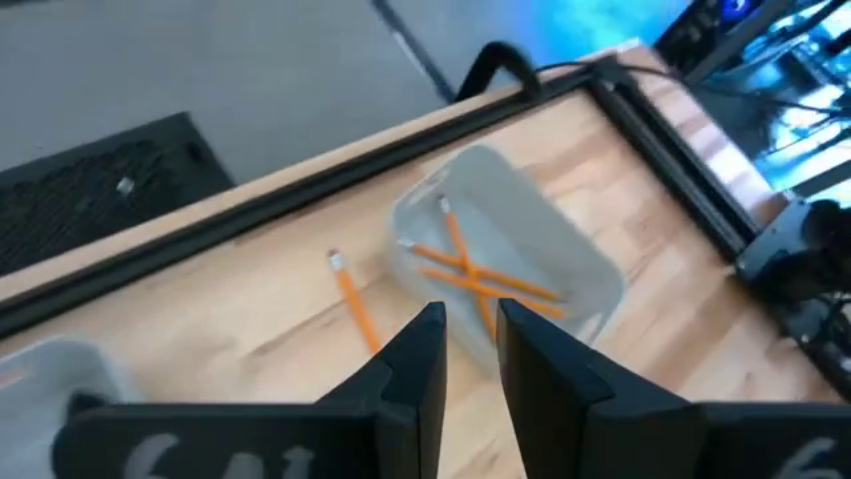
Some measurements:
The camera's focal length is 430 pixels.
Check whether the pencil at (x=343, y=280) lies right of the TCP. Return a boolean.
false
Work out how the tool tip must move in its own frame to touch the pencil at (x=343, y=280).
8.9 cm left, then 10.8 cm down, then 25.8 cm forward
